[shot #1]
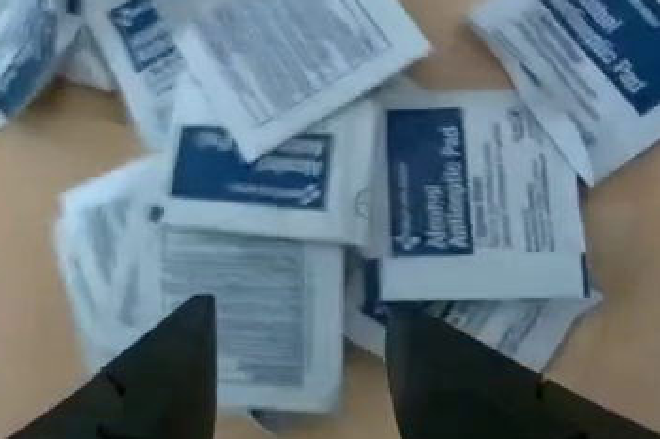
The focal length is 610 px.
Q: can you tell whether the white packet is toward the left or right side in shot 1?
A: right
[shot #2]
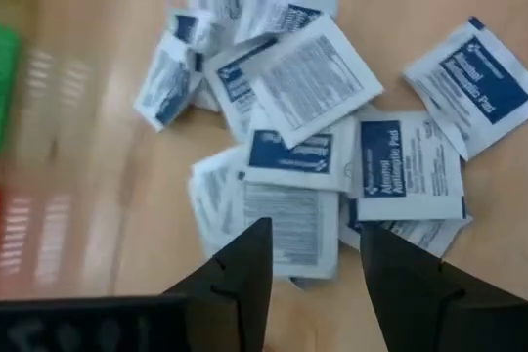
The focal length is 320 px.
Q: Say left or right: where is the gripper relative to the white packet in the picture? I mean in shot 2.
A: left
